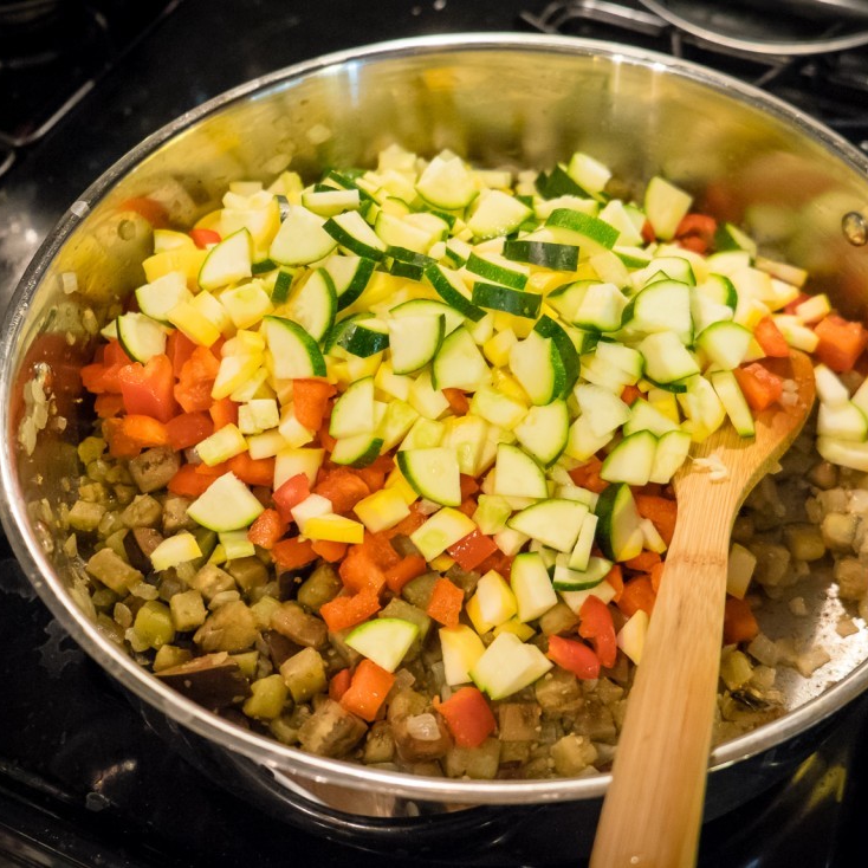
How long is the diced eggplant seen at (208, 680), measured along its longest visible side?
=> 2.6cm
Quick one: depth of the diced eggplant seen at (208, 680)?
=> 37.1cm
Can you estimate how wide the wooden spoon handle seen at (658, 727) actually is?
=> 2.2cm
What's the minimum gripper opening that fits around the diced eggplant seen at (208, 680)?
=> 1.5cm
